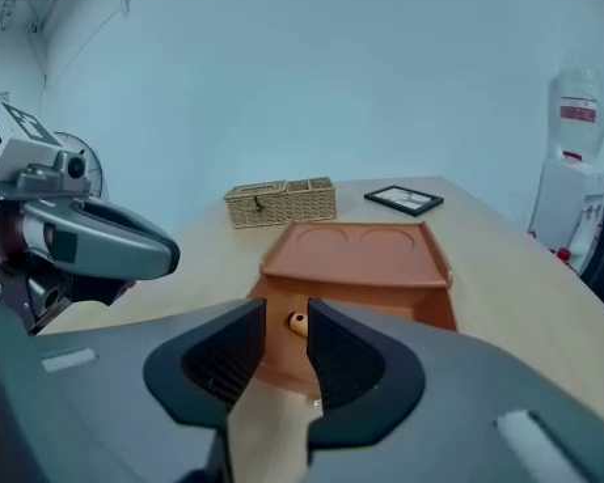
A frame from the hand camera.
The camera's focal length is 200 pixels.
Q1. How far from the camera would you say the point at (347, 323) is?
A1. Roughly 8.5 cm.

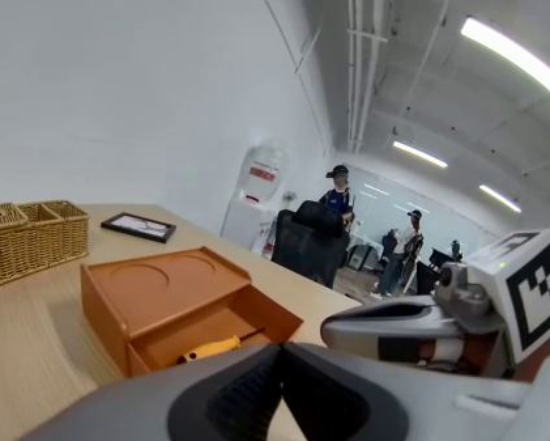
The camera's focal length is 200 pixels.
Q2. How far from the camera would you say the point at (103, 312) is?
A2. Roughly 16.0 cm.

